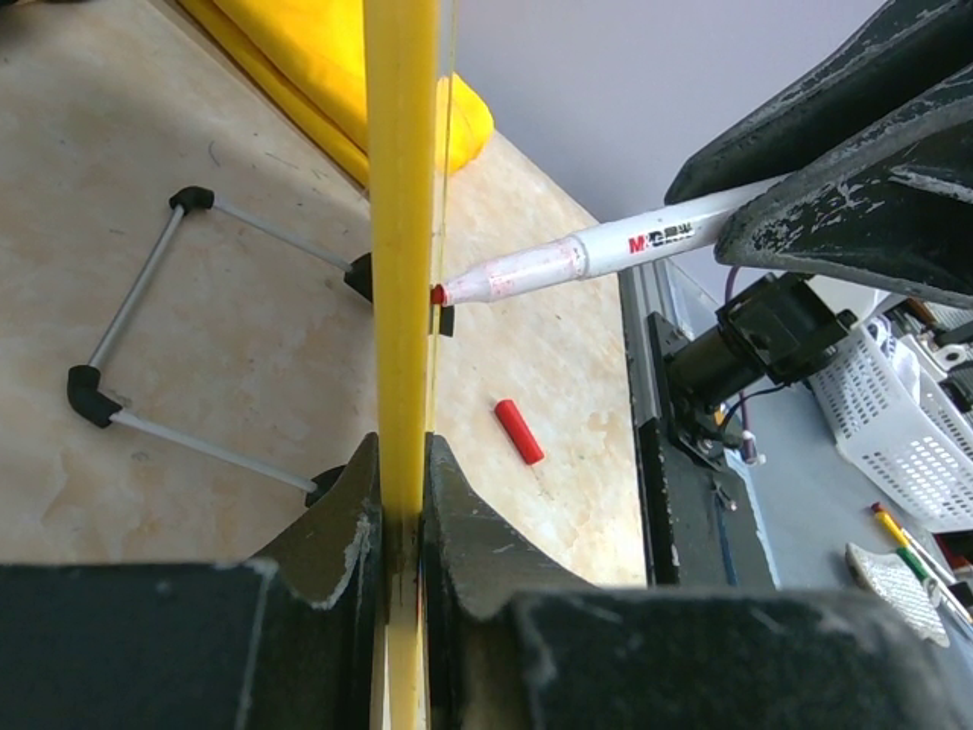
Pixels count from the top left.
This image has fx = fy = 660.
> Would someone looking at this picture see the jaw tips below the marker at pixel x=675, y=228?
Yes
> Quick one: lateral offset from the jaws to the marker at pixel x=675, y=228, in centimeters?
Right: 5.4 cm
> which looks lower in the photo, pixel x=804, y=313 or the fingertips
The fingertips
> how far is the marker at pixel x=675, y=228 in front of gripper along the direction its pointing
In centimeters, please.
2.4 cm
